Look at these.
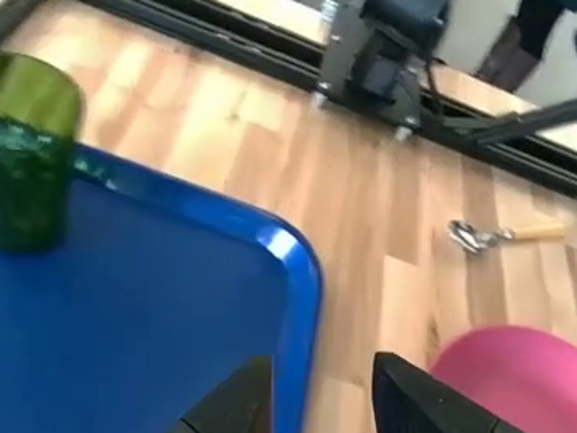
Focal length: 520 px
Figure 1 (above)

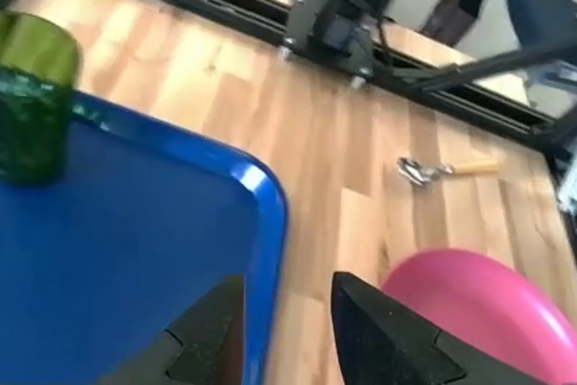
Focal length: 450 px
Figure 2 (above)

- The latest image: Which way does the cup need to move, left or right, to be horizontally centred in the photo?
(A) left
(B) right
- B
